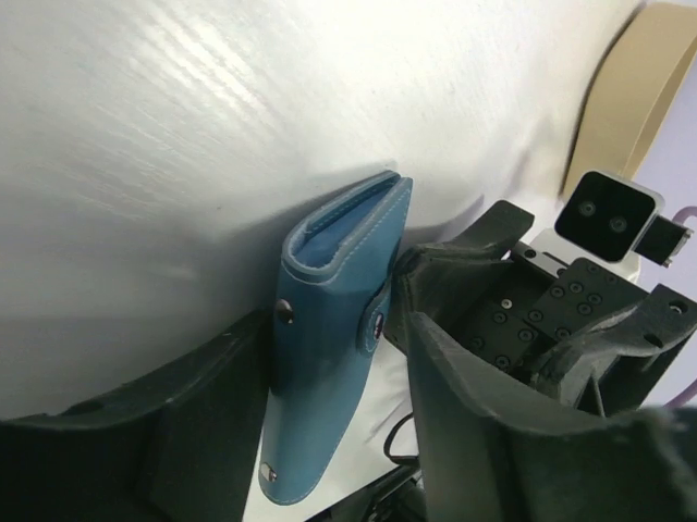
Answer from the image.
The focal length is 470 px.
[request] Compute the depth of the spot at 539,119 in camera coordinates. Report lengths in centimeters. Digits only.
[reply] 27.9
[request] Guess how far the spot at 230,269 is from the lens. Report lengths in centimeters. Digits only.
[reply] 13.0
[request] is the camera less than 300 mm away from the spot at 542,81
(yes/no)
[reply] yes
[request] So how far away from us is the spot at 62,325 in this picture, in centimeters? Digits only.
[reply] 9.8
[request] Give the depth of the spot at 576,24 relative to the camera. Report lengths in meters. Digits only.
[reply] 0.247
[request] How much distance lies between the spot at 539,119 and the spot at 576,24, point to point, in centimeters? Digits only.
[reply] 5.2
